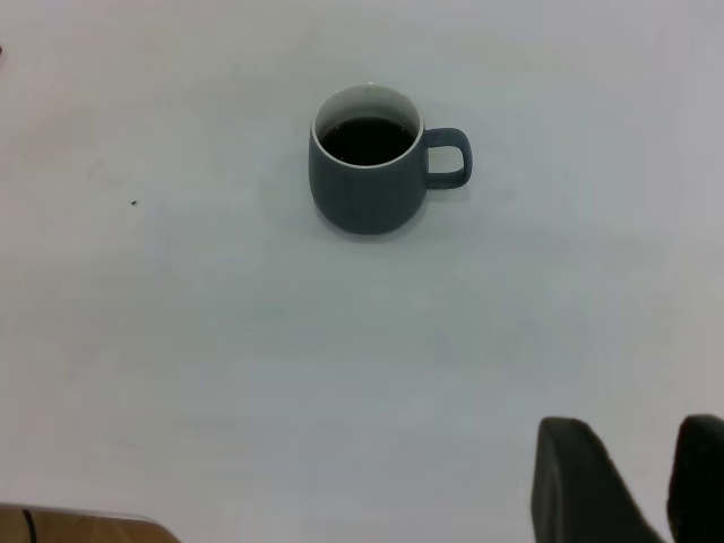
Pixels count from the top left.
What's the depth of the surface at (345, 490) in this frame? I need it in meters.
Roughly 0.469 meters.
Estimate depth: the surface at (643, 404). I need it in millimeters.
Roughly 499 millimeters.
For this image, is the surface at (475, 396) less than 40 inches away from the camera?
Yes.
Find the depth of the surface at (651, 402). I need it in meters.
Roughly 0.500 meters.
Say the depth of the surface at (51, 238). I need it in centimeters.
Roughly 56.7 centimeters.
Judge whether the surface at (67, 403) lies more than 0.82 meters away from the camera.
No.
